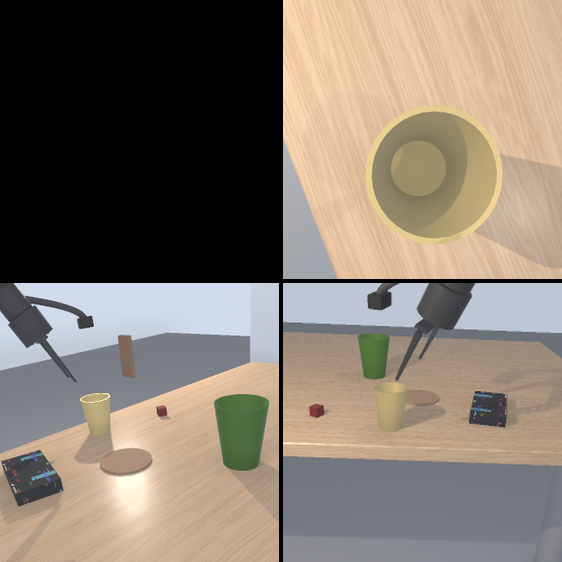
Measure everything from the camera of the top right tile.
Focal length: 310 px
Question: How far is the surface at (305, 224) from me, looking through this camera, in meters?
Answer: Close to 0.798 m.

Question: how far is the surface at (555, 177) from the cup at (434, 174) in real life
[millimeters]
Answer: It comes to 101 mm.

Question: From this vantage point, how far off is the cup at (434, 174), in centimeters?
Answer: Around 23.2 cm.

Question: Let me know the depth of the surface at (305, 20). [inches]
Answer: Roughly 9.1 in.

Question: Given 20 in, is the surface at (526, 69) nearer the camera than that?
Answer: Yep.

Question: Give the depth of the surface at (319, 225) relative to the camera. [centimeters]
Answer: The depth is 22.4 cm.

